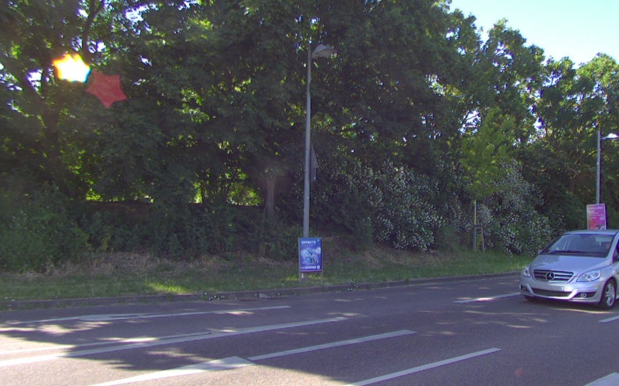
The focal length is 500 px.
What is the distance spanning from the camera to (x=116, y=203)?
651 inches

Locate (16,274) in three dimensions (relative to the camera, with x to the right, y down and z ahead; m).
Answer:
(-6.81, 1.83, 11.69)

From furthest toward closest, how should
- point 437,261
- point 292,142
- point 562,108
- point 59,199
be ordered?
point 562,108
point 437,261
point 292,142
point 59,199

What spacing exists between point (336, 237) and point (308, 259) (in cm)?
569

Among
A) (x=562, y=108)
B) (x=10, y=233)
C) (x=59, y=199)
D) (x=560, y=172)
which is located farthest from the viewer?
(x=560, y=172)

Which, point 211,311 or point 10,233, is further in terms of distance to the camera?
point 10,233

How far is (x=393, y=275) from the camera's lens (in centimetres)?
1487

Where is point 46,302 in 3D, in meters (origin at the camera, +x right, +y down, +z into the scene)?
(-5.10, 2.06, 9.70)

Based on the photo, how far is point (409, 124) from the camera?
15485 mm

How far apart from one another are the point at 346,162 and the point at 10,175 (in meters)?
13.4

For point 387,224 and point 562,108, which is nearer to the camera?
point 387,224

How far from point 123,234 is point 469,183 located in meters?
17.2

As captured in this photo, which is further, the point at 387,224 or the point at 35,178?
the point at 387,224

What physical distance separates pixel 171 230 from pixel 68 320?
21.6 feet

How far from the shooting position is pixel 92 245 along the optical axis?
537 inches

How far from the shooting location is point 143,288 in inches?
431

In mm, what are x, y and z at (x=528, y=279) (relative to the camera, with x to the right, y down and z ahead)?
(4728, 1793, 10687)

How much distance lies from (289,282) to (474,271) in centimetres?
740

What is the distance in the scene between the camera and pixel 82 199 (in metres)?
16.5

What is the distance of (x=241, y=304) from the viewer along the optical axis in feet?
33.2

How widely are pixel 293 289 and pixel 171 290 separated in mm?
2962

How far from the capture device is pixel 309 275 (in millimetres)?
14473

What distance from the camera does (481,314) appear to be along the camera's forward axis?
9018 mm
